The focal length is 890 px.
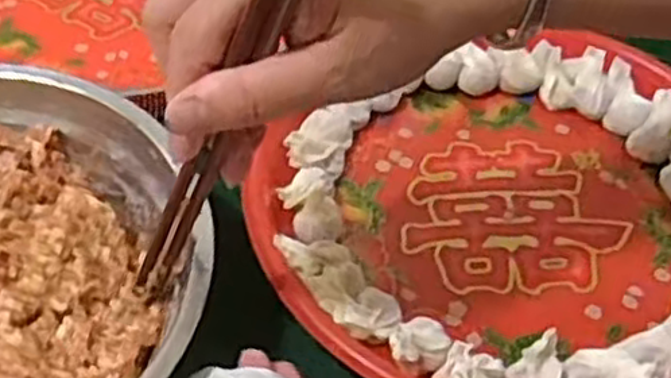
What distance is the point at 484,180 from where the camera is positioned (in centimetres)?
52.0

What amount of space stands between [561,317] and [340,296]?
0.391 feet

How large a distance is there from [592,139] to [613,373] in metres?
0.18

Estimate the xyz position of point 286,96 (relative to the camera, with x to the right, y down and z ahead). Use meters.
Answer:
(-0.017, -0.031, 0.299)

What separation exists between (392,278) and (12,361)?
0.639ft

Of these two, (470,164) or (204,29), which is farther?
(470,164)

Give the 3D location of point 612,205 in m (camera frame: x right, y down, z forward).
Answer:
(0.157, 0.009, 0.516)

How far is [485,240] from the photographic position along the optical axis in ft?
1.61

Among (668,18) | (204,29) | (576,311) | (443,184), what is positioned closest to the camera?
(204,29)

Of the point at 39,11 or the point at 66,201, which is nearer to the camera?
the point at 66,201

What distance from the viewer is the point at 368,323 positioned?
425 millimetres

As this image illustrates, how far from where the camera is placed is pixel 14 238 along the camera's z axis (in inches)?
15.23

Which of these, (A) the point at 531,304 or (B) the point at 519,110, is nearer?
(A) the point at 531,304

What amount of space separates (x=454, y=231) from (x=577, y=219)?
72mm

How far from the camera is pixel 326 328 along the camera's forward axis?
41.2 cm

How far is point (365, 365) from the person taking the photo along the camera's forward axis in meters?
0.40

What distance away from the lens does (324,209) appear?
1.534ft

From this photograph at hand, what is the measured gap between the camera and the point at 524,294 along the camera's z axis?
47.1cm

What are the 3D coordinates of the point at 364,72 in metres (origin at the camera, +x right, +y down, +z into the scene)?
(0.010, -0.040, 0.304)

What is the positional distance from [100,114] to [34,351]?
0.418 feet

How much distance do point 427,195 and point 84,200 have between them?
0.645 feet

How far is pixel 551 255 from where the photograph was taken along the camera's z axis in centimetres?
48.9

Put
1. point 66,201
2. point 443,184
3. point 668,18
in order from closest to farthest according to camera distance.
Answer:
point 668,18 → point 66,201 → point 443,184
